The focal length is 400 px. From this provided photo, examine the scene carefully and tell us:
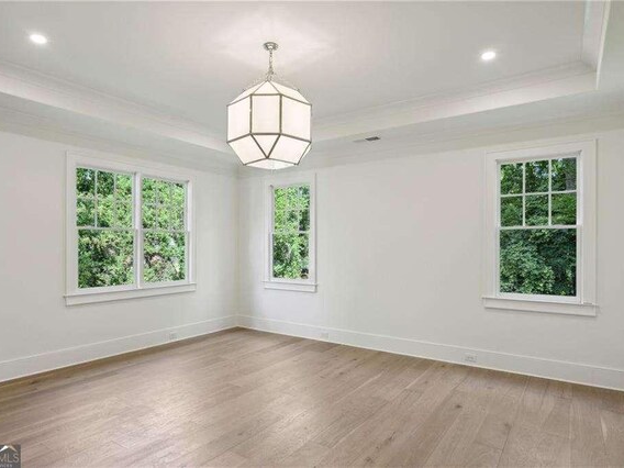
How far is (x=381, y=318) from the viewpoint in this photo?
5.31 meters

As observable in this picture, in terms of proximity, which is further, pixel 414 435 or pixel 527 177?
pixel 527 177

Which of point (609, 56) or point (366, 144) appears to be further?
point (366, 144)

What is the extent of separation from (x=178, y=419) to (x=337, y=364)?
2.04 m

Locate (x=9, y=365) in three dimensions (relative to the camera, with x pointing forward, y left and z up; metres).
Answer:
(3.97, 3.05, -1.32)

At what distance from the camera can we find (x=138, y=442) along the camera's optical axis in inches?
109

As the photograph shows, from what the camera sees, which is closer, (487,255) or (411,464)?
(411,464)

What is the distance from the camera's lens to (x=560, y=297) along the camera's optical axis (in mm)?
4277

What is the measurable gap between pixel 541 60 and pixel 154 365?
4913 mm

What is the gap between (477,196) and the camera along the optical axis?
4.68m

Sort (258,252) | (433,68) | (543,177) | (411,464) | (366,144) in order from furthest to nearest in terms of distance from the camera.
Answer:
(258,252) → (366,144) → (543,177) → (433,68) → (411,464)

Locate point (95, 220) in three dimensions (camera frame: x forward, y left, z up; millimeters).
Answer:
(4788, 2621, 166)

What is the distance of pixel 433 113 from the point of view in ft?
14.3

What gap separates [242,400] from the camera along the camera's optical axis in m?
3.56

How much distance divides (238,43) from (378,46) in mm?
1117

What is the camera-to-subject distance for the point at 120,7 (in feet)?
8.82

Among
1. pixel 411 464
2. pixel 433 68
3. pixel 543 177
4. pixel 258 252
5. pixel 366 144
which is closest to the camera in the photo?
pixel 411 464

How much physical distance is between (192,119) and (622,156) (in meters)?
4.68

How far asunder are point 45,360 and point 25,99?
8.81 ft

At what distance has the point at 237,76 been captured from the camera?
378 cm

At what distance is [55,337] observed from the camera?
172 inches

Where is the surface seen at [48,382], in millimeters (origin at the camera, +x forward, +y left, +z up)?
(3909, 2602, -1472)

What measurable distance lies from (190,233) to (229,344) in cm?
172
